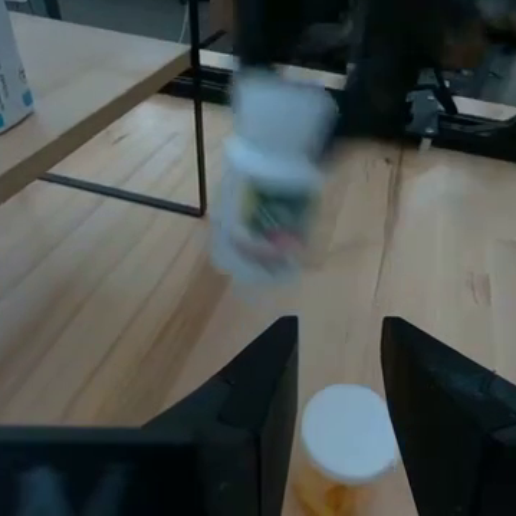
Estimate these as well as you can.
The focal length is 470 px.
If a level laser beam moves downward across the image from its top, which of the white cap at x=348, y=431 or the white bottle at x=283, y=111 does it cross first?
the white bottle

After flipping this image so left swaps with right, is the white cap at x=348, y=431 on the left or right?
left

